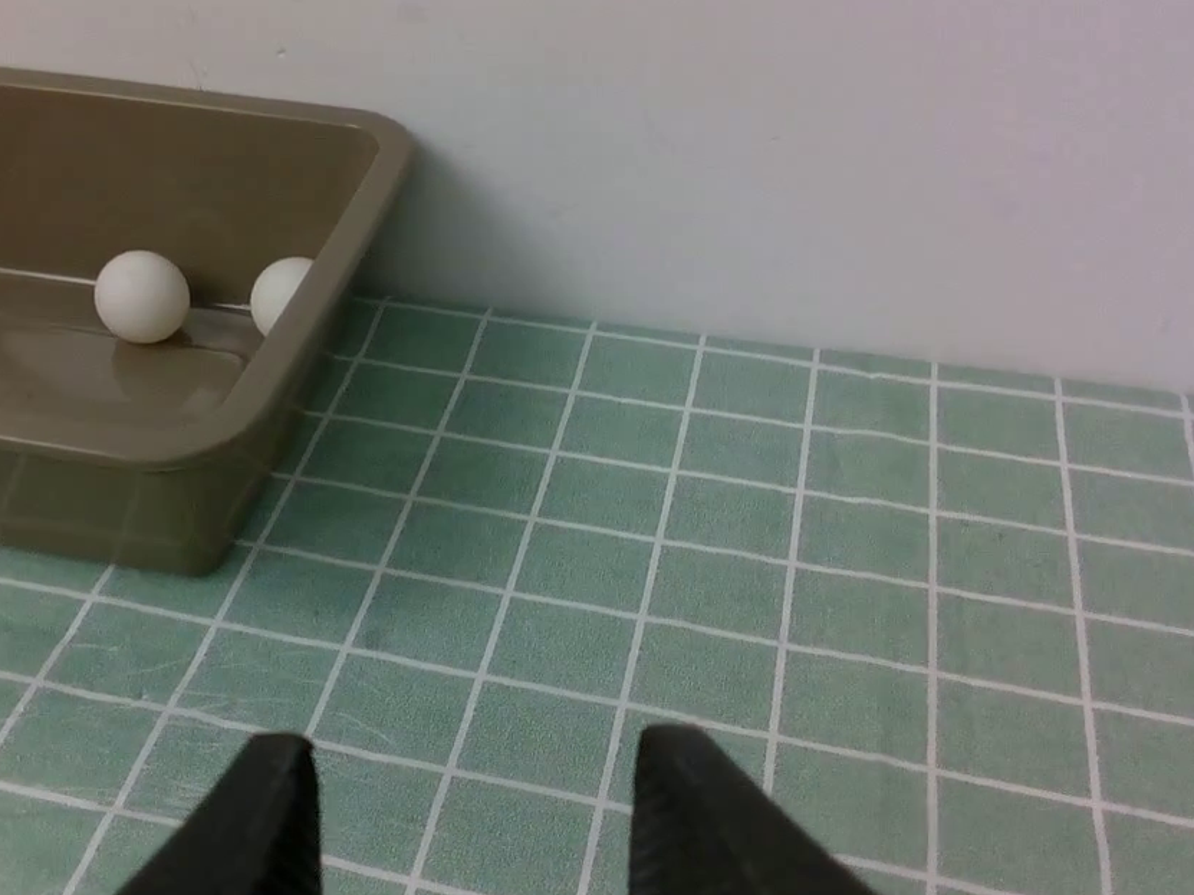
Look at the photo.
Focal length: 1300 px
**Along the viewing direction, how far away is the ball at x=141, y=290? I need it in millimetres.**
~561 millimetres

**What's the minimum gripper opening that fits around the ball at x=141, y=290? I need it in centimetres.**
~4.0 centimetres

